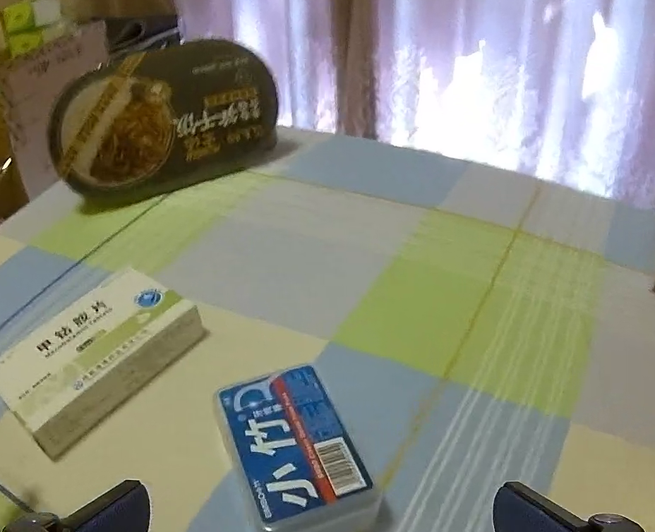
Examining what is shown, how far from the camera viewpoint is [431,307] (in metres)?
0.333

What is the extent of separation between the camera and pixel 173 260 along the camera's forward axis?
1.259 feet

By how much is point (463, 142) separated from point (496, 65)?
0.781 ft

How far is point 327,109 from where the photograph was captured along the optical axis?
1405 mm

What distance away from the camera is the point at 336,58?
131.9cm

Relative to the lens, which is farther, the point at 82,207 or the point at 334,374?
the point at 82,207

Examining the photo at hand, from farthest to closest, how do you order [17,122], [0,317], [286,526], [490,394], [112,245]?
1. [17,122]
2. [112,245]
3. [0,317]
4. [490,394]
5. [286,526]

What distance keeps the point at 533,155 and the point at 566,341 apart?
110.1 centimetres

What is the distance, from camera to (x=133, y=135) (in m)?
0.434

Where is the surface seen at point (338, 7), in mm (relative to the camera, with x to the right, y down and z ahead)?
(29, -662, 1234)

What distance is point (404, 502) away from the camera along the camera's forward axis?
0.224m

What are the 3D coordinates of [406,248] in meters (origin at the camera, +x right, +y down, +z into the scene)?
(0.058, -0.013, 0.386)

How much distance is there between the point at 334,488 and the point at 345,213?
0.265 meters

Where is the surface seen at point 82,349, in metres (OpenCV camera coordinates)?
(-0.139, 0.043, 0.276)

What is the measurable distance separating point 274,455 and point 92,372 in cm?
11.8

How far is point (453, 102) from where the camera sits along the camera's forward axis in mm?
1314

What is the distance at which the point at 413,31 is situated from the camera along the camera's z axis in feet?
4.036

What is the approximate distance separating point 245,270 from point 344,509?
0.207 m

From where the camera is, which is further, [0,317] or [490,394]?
[0,317]

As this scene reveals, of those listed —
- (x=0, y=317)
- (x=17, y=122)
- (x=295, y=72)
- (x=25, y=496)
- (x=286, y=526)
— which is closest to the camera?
(x=286, y=526)

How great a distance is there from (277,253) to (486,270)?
15.0cm

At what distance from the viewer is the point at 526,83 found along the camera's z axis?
1196 millimetres
